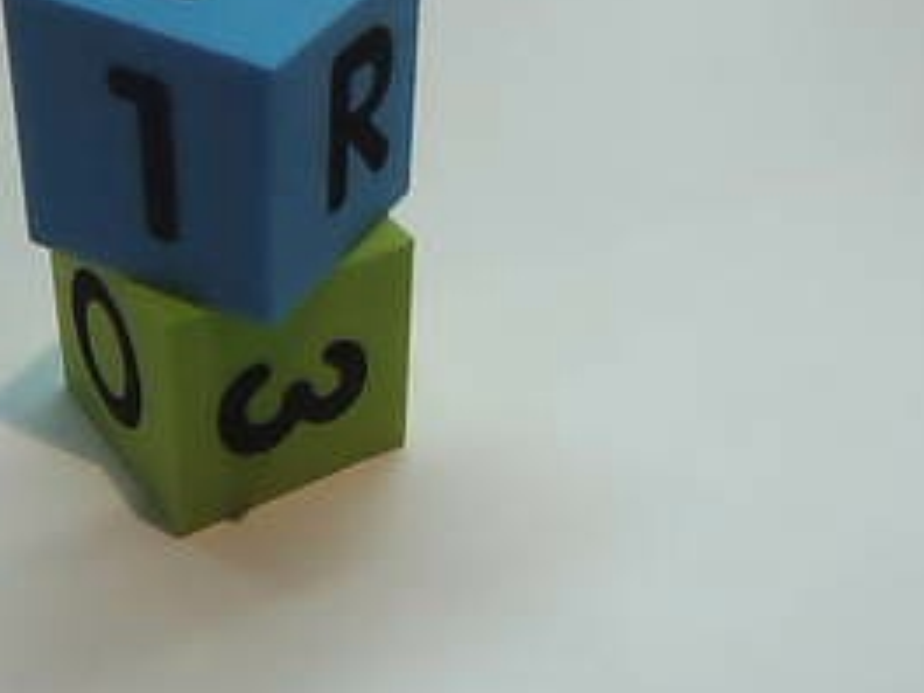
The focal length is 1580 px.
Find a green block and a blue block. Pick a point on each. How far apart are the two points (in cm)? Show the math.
Green block: at (229, 411), depth ≈ 28.1 cm
Blue block: at (215, 50), depth ≈ 23.7 cm
Gap in the image plane ≈ 5.8 cm
Depth gap = 28.1 - 23.7 = 4.4 cm
Distance = √(gap in the image plane² + depth gap²) = √(5.8² + 4.4²) = 7.3 cm
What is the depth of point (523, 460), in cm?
31.2
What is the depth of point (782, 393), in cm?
33.2
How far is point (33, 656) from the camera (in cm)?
26.7
